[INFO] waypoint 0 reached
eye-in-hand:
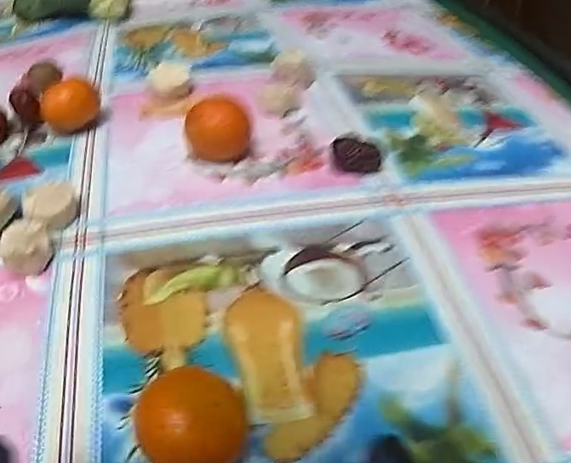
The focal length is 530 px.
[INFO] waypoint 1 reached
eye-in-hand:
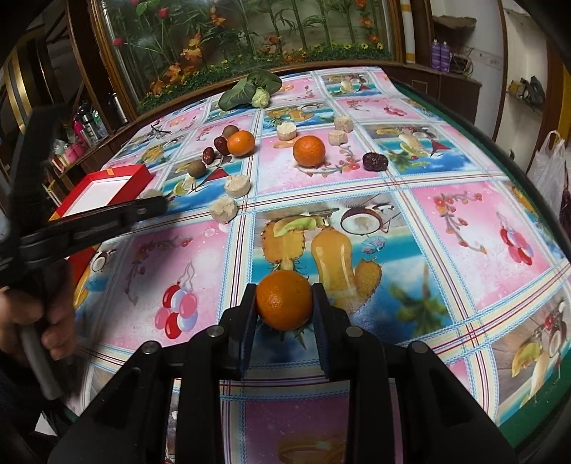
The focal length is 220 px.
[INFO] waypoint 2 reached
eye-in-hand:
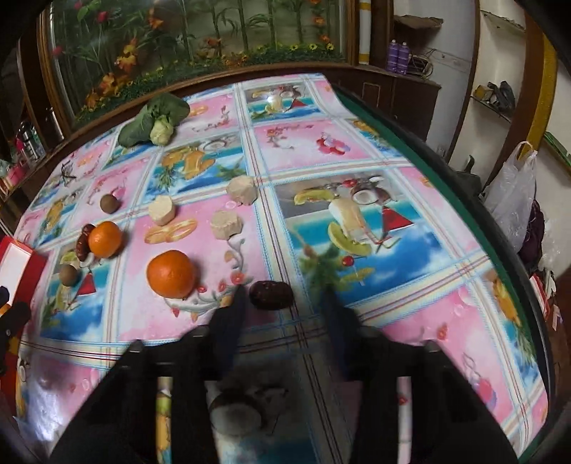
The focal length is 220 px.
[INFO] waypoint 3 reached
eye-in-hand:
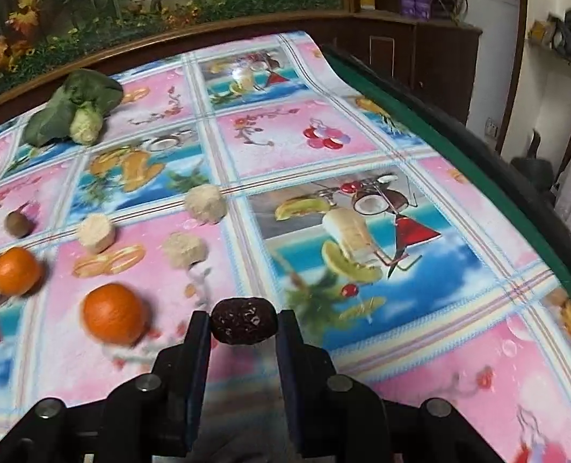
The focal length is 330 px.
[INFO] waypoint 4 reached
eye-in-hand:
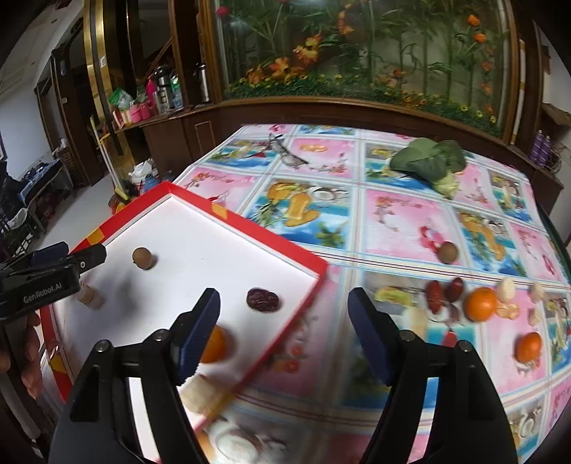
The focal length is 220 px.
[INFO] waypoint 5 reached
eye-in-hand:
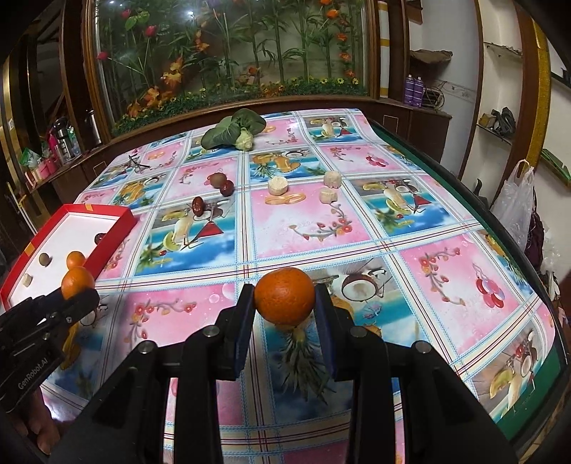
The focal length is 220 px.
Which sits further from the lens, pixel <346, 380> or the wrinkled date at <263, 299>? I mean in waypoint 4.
wrinkled date at <263, 299>
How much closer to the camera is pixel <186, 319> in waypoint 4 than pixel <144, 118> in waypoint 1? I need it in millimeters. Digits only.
964
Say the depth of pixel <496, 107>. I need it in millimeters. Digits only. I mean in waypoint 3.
1148
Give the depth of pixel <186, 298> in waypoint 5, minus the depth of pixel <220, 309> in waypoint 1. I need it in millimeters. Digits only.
45
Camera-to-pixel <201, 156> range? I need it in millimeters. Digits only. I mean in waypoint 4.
1270
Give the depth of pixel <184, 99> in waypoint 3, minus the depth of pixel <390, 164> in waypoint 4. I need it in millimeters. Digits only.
55
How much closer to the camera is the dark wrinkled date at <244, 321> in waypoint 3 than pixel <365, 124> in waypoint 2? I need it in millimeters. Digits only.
178
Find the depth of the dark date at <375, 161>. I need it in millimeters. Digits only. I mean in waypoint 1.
185
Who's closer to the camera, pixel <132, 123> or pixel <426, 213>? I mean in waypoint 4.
pixel <426, 213>
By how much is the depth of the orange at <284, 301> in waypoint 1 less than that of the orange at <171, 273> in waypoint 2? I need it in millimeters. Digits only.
21
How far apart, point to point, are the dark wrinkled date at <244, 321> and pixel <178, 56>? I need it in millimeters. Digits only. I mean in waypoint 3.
432
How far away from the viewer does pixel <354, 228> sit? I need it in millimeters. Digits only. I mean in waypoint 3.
197
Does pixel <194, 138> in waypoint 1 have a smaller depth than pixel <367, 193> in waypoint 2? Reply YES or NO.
NO
